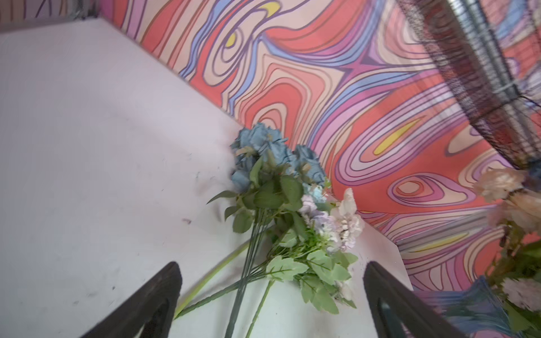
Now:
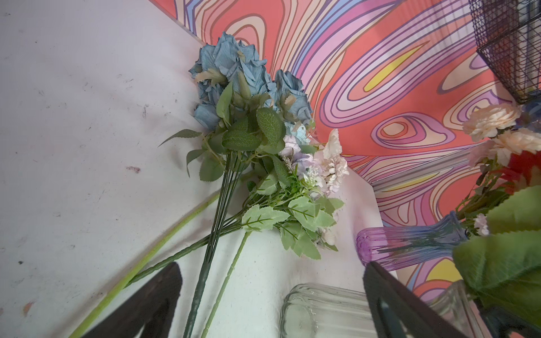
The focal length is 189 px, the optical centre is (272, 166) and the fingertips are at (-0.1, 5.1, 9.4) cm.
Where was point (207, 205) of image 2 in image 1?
[238, 254]
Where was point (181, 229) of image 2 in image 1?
[217, 274]
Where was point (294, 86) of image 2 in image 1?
[309, 156]
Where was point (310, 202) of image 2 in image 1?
[326, 256]
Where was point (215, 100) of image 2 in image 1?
[248, 168]
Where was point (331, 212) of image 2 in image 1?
[346, 266]
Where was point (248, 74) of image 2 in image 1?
[275, 151]
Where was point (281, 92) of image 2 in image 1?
[300, 161]
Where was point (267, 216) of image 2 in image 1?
[288, 266]
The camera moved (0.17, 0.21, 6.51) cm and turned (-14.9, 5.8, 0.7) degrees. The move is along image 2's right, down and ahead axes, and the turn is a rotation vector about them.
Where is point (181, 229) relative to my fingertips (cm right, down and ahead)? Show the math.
In image 1: (217, 274)
Lens distortion: small
With the camera's turn undone = (217, 274) rotated by (14.9, -5.8, -0.7) degrees = (203, 219)
Parallax in x = 203 − 181 = 22 px
Pixels from centre = 203 − 272 = -69 px
Depth = (focal length × move right − pixels from centre × move ahead) ÷ parallax = (189 × 0.17 − (-69) × 6.51) ÷ 22 = (32.13 − (-449.19)) ÷ 22 = 481.32 ÷ 22 = 21.9 cm
Right of the camera ≈ -10.5 cm
Down from the camera ≈ 6.9 cm
From the fingertips = (right, down, depth) − fingertips = (-10.5, 6.9, 21.9) − (-0.1, 5.1, 9.4) = (-10.4, 1.8, 12.5) cm
Between the fingers? no
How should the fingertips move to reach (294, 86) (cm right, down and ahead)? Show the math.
In image 1: (309, 156)
Lens distortion: small, but non-square pixels can throw off triangulation
Depth by eye ≈ 29.4 cm
Right of the camera ≈ 3.4 cm
Down from the camera ≈ -11.7 cm
From the fingertips = (right, down, depth) − fingertips = (3.4, -11.7, 29.4) − (-0.1, 5.1, 9.4) = (3.5, -16.8, 20.0) cm
Between the fingers? no
